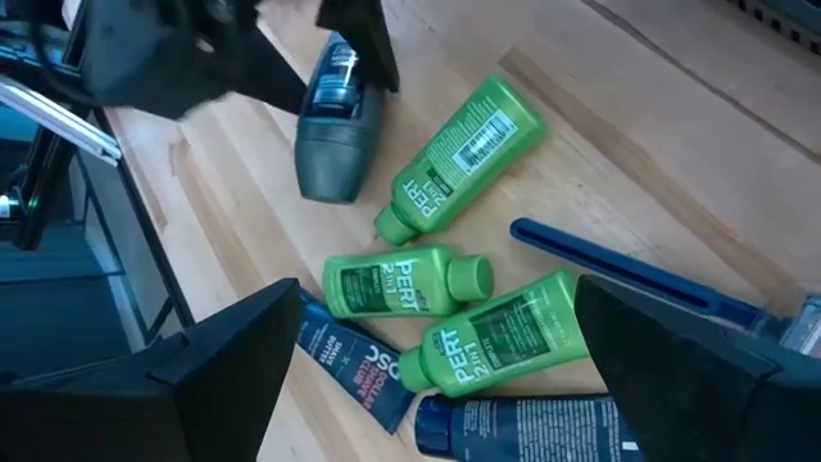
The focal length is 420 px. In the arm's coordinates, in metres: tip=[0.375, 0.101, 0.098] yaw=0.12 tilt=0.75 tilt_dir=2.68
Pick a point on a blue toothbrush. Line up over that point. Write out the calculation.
Blue toothbrush: pixel (616, 268)
Going straight down, the gripper lands at: (555, 279)
Offset right in the image ≈ 0.020 m
Offset up in the image ≈ 0.005 m
Image right, in the arm's axes = (cos(yaw), sin(yaw)) = (cos(0.12), sin(0.12)) = (0.993, 0.120)
Image up, in the arm's axes = (-sin(yaw), cos(yaw)) = (-0.120, 0.993)
Move = offset right × image right + offset up × image up = 0.020 × (0.993, 0.120) + 0.005 × (-0.120, 0.993) = (0.019, 0.007) m
New position = tip + move = (0.375, 0.101) + (0.019, 0.007) = (0.394, 0.108) m
Distance to move = √(0.019² + 0.007²) = 0.02025 m
Already lined up (within 0.02 m)? 0.02025 ≥ 0.02, so no
